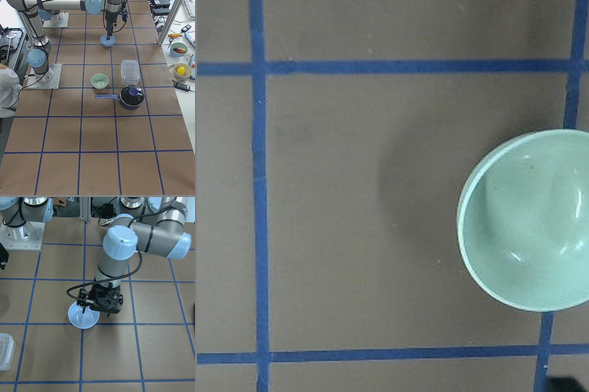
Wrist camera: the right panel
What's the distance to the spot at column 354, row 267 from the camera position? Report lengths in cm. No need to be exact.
Approximately 49 cm.
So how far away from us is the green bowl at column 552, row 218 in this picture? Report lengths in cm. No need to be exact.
Approximately 49 cm.
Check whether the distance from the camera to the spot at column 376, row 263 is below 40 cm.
No.
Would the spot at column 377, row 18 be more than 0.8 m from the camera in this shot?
No.
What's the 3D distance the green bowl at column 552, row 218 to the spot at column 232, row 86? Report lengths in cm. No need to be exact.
Approximately 27 cm.
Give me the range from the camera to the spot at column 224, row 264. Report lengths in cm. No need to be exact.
Approximately 47 cm.
